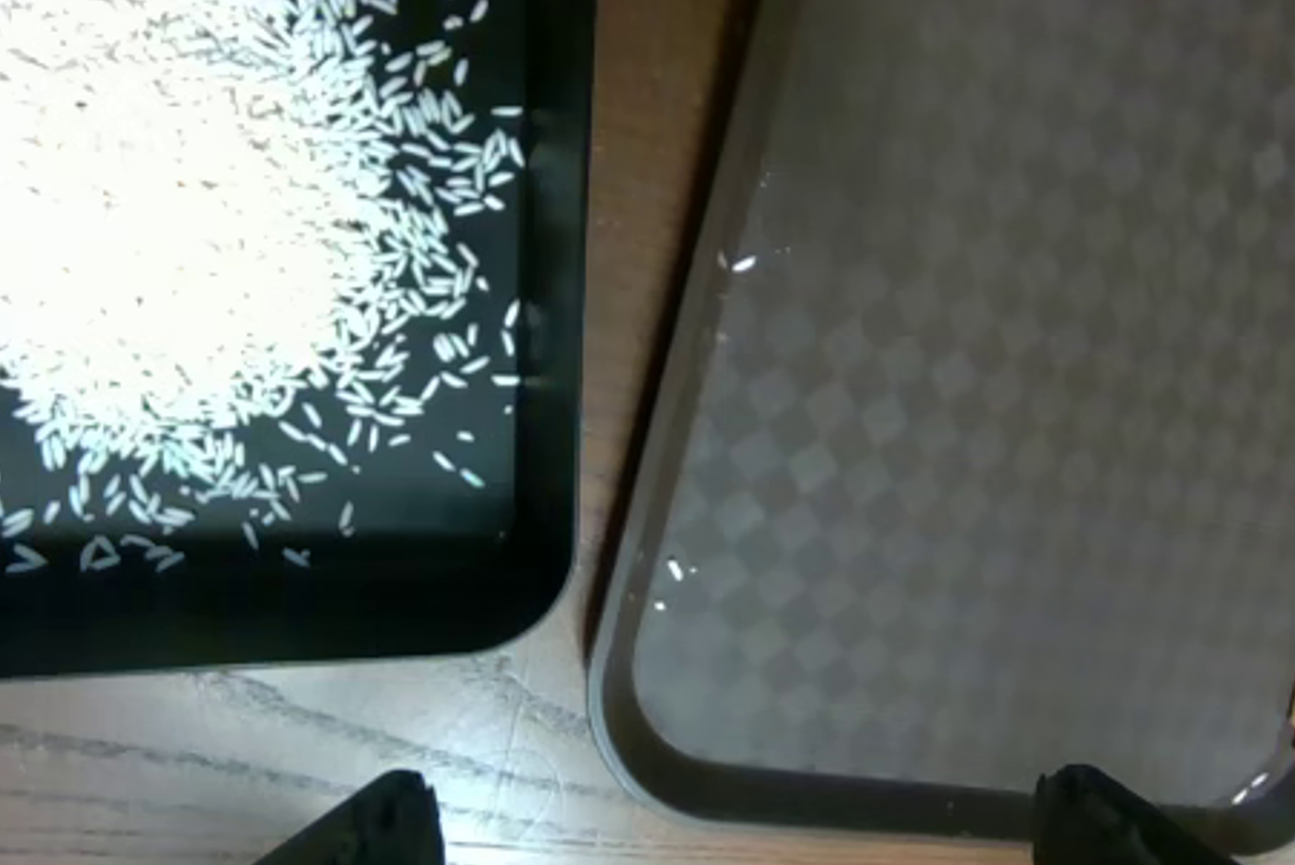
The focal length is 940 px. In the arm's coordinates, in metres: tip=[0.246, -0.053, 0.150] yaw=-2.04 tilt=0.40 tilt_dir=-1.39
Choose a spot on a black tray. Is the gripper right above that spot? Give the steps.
Black tray: at (983, 610)
Going straight down, the gripper lands at: (534, 500)
Gap right in the image: about 0.141 m
Gap up in the image: about -0.048 m
Image right, in the arm's axes = (cos(yaw), sin(yaw)) = (cos(-2.04), sin(-2.04)) = (-0.452, -0.892)
Image up, in the arm's axes = (-sin(yaw), cos(yaw)) = (0.892, -0.452)
Move = gap right * image right + gap up * image up = 0.141 * (-0.452, -0.892) + (-0.048) * (0.892, -0.452) = (-0.107, -0.104) m
Target = tip + move = (0.246, -0.053) + (-0.107, -0.104) = (0.139, -0.157) m
Length of the move = sqrt((-0.107)^2 + (-0.104)^2) = 0.149 m
Lined up (within 0.02 m)? 0.149 >= 0.02, so no
